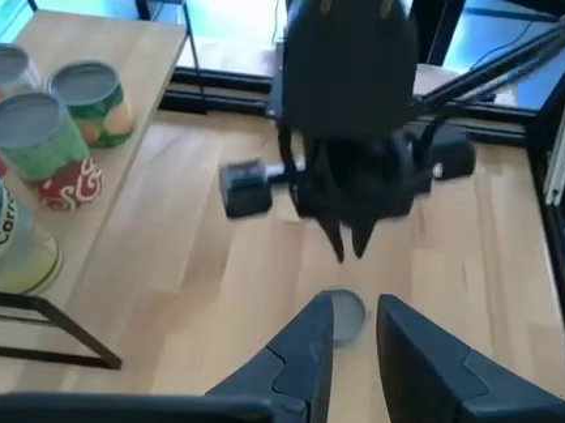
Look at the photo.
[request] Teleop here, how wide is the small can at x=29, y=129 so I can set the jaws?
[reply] Around 5.8 cm
